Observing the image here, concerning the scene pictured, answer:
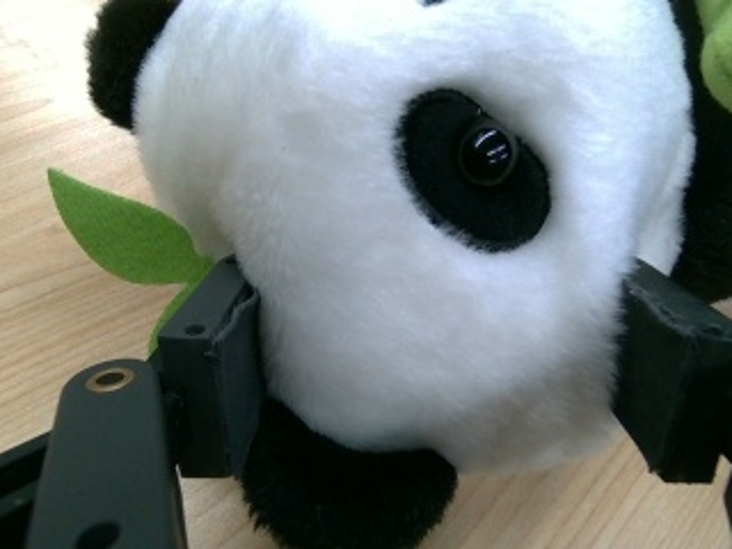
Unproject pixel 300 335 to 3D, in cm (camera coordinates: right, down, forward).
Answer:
(-1.1, 1.0, 8.4)

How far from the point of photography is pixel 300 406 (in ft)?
0.291

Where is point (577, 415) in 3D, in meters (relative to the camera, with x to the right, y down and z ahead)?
(0.036, 0.024, 0.083)

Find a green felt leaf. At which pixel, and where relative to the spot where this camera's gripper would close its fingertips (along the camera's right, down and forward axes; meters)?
(120, 234), offset (-0.071, -0.012, 0.009)

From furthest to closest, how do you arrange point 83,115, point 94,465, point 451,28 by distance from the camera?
point 83,115 → point 451,28 → point 94,465

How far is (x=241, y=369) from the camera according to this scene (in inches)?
3.10

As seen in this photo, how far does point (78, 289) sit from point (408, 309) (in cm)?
11.0

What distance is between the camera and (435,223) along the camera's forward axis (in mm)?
83

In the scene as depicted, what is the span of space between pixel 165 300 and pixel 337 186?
0.089 metres

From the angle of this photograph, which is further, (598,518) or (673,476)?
(598,518)

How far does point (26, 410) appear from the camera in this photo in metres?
0.126

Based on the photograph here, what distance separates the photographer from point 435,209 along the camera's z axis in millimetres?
83

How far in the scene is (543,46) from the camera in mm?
76

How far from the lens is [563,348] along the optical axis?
77 millimetres

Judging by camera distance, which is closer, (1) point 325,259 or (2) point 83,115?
(1) point 325,259

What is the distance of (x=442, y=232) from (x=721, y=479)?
13.4 cm

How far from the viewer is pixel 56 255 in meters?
0.151

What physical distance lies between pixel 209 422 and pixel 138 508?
0.024 meters
